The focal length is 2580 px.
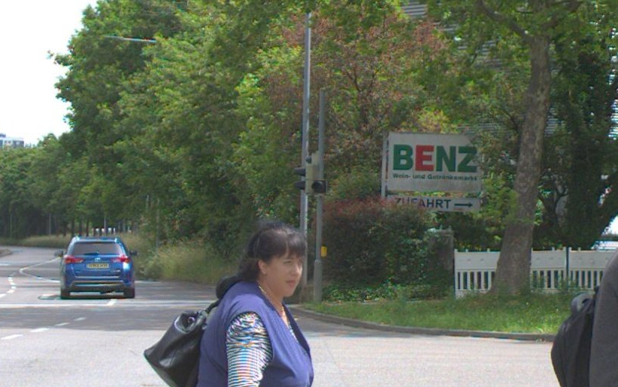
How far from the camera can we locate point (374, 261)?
53431 mm

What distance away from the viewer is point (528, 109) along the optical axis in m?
52.4

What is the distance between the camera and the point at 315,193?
194 ft

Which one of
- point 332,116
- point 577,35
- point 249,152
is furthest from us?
point 249,152

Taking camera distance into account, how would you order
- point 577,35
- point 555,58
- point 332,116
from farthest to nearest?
point 332,116 > point 577,35 > point 555,58

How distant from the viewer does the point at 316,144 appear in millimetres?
59739

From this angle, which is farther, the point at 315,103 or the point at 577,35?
the point at 315,103

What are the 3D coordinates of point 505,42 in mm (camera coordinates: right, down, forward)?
(3791, -2889, 49857)

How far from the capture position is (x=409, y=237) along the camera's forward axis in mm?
53414

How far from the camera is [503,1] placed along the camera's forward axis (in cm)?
4673

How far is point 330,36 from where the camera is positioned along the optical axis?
191ft

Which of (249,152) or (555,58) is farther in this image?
(249,152)

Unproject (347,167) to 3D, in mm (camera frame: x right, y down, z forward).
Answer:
(885, -579, 58686)

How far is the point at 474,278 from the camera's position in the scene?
176ft

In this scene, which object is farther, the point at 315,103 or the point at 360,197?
the point at 315,103

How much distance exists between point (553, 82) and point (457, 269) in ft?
26.0

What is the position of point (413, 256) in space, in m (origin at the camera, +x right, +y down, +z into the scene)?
(2.18, 1.30, 53.84)

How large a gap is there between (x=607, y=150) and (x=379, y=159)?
7.97 m

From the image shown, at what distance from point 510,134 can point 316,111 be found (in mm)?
9526

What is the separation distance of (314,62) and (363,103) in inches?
76.5

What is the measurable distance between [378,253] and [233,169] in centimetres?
2086

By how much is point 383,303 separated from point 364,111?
13.3m

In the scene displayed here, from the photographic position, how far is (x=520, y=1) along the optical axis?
4933cm
